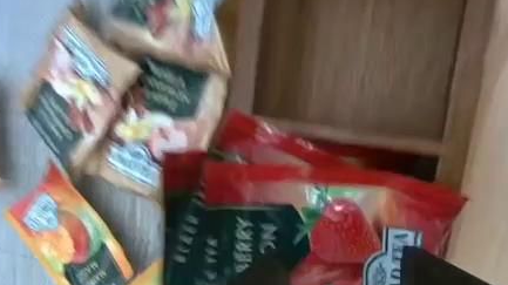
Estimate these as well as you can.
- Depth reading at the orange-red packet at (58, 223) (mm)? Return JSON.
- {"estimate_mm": 211}
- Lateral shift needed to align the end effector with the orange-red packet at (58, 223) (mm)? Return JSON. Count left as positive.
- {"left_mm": 149}
